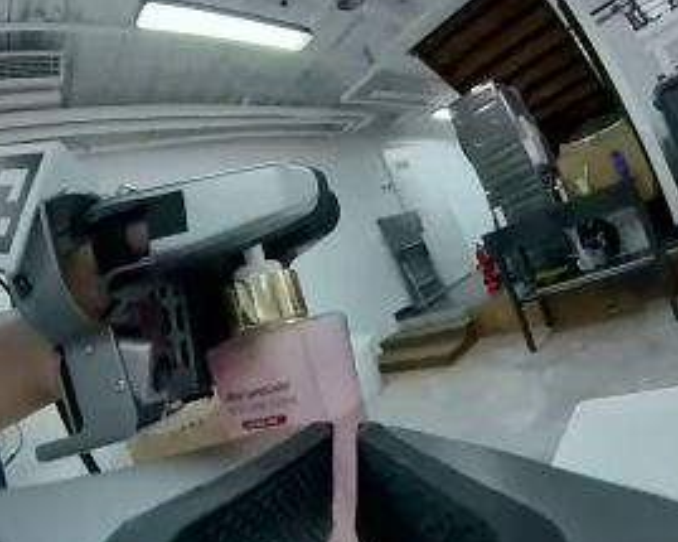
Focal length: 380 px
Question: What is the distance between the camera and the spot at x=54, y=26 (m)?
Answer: 1.52 meters

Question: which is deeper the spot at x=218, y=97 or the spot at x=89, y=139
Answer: the spot at x=218, y=97

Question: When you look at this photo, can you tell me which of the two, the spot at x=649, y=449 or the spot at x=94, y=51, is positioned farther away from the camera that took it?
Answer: the spot at x=94, y=51

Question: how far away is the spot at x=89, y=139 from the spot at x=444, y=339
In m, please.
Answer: 3.32 meters

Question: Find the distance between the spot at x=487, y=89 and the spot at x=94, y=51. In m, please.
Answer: 2.93 meters

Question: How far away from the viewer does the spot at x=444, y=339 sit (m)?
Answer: 3.22 meters

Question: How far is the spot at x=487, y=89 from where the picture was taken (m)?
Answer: 2.78 meters

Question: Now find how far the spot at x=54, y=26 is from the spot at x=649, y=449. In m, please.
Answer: 2.72 meters

